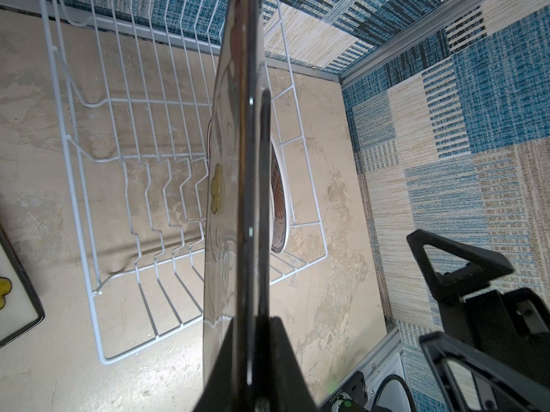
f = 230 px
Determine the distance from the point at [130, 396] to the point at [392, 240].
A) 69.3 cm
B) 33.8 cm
A) 69.3 cm
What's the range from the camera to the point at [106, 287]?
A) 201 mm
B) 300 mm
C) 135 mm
B) 300 mm
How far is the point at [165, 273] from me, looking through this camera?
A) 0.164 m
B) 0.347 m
B) 0.347 m
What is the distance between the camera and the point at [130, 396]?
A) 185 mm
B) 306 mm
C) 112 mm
B) 306 mm
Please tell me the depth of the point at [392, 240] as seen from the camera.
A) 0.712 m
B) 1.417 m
A) 0.712 m
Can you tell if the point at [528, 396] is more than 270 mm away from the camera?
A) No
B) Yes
A) No
